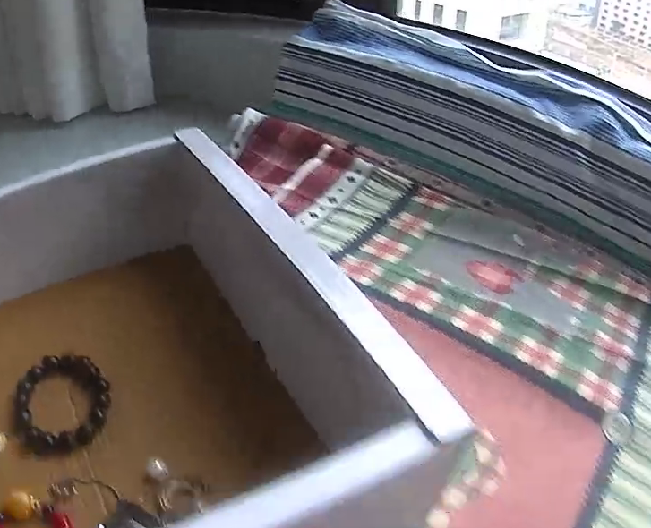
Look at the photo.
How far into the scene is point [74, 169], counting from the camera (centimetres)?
37.2 centimetres
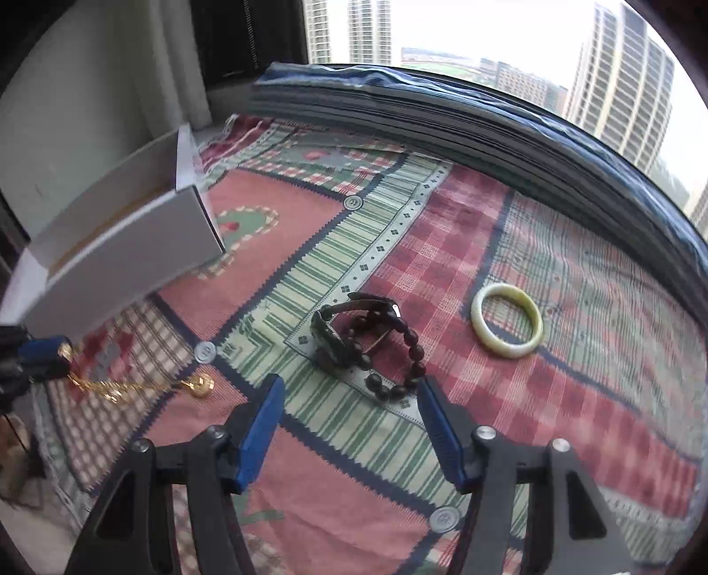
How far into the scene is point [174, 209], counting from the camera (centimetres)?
21.6 centimetres
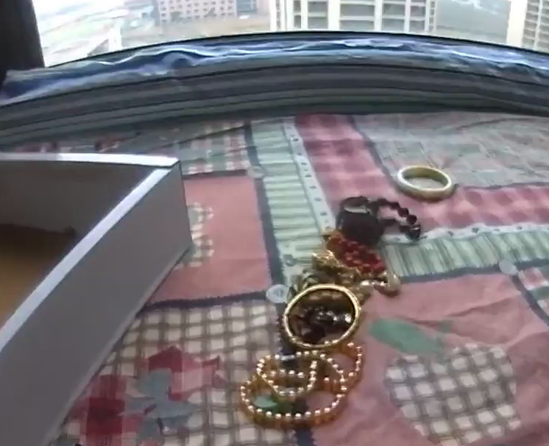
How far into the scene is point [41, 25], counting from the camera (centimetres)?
79.8 centimetres
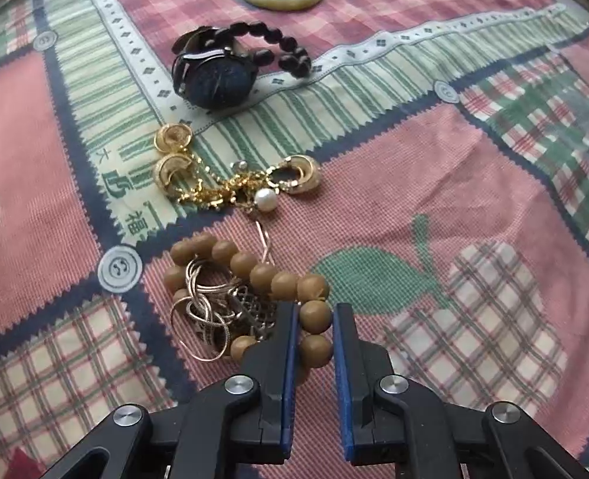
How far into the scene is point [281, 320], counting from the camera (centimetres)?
10.9 centimetres
